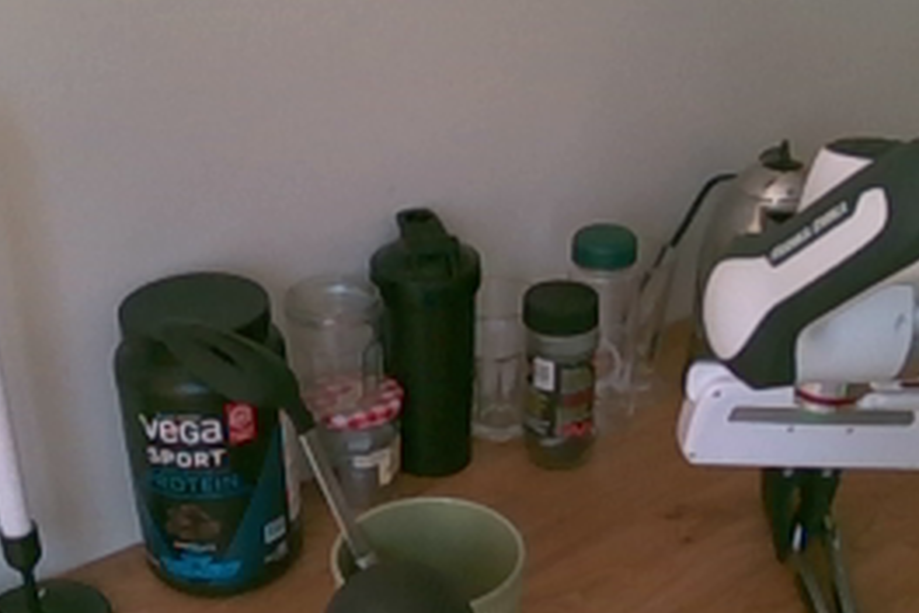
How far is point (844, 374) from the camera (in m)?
0.853
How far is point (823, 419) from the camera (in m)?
1.016
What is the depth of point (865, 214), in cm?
71.7
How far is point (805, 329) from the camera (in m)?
0.803
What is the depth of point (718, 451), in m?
1.027
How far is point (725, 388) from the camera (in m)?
0.998
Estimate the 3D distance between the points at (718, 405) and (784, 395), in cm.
4.8
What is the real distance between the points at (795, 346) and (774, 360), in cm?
1.5
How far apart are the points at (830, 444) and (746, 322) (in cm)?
23.4
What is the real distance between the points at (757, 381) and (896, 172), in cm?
19.1
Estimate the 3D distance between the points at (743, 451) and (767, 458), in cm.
2.0
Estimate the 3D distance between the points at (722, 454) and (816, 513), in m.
0.102
